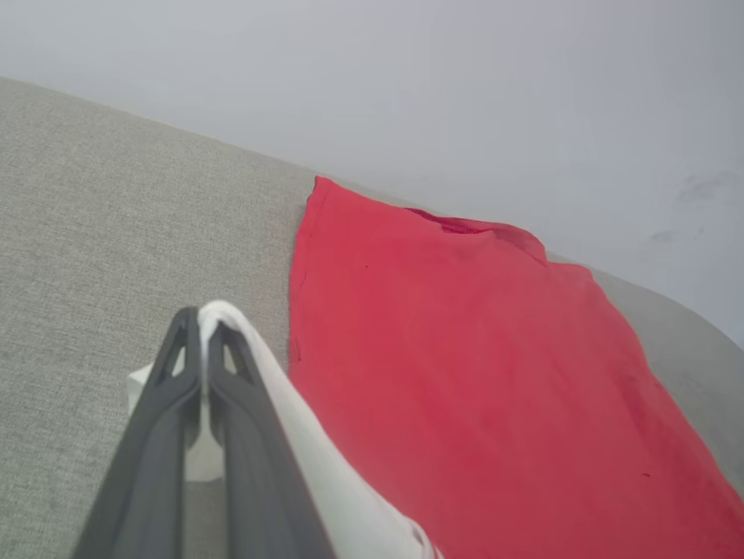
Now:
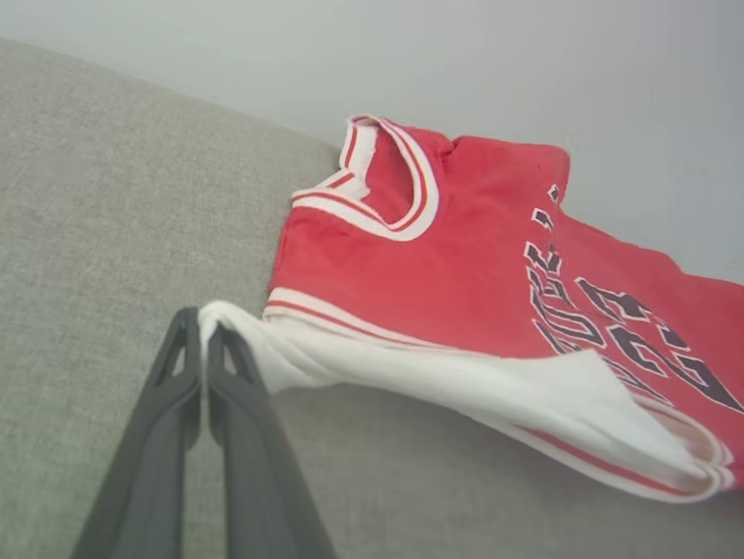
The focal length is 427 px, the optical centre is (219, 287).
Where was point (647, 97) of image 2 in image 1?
[524, 113]
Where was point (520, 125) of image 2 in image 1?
[424, 140]
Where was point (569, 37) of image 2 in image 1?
[450, 68]
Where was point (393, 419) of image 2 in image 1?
[247, 301]
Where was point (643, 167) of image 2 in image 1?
[534, 171]
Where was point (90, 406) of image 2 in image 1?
[47, 278]
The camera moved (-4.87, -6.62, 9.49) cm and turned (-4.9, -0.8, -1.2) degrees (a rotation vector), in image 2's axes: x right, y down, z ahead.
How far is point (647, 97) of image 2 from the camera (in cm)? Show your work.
In image 1: (524, 113)
Lens distortion: too large to triangulate
Estimated depth ~ 46.1 cm
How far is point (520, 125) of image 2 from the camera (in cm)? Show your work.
In image 1: (424, 140)
Lens distortion: too large to triangulate
Estimated depth ~ 50.4 cm
